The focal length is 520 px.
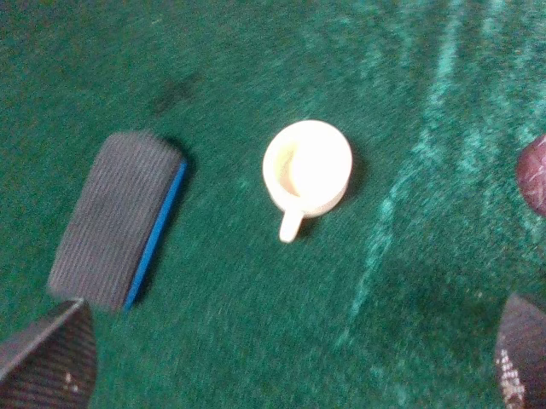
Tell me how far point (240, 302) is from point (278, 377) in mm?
54

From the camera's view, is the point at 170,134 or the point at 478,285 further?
the point at 170,134

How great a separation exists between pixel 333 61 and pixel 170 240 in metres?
0.176

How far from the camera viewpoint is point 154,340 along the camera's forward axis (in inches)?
13.65

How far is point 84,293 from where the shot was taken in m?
0.328

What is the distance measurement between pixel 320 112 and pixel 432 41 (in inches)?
3.85

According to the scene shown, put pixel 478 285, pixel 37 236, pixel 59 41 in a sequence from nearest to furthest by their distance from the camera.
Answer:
pixel 478 285
pixel 37 236
pixel 59 41

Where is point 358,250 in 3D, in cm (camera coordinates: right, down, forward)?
(5.8, 3.3, 35.0)

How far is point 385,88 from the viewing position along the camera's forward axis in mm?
376

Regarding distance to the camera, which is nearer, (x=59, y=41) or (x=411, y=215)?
(x=411, y=215)

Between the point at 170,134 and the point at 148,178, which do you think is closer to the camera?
the point at 148,178

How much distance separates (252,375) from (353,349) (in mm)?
67

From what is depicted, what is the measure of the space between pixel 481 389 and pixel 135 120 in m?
0.297

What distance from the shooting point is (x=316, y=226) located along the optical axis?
0.355m

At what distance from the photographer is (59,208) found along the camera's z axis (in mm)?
372

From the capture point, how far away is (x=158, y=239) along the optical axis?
1.184ft

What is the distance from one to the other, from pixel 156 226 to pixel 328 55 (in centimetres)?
17.6

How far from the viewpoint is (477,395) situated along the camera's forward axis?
12.83 inches

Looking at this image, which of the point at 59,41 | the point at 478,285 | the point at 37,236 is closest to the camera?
the point at 478,285

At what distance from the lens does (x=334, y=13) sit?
1.290 ft

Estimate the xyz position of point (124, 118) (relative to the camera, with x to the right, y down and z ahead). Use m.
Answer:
(-0.109, -0.062, 0.385)

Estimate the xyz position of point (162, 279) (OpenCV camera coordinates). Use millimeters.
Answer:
(-75, 53, 355)

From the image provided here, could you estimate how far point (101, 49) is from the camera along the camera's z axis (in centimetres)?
40.0
